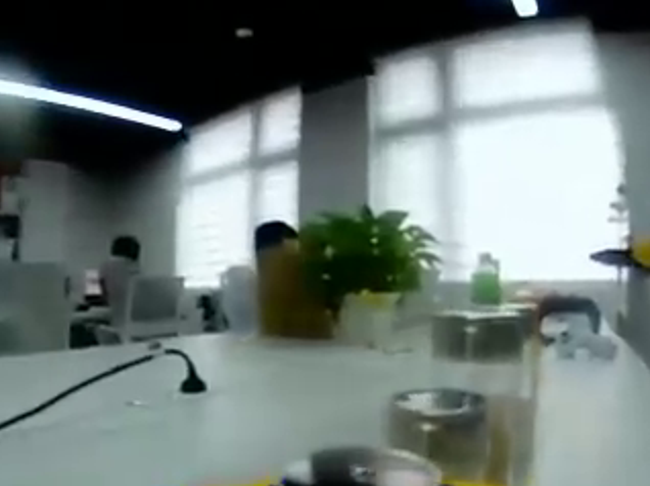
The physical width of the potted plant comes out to 12.5 in.
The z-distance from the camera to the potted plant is 42.1 in.
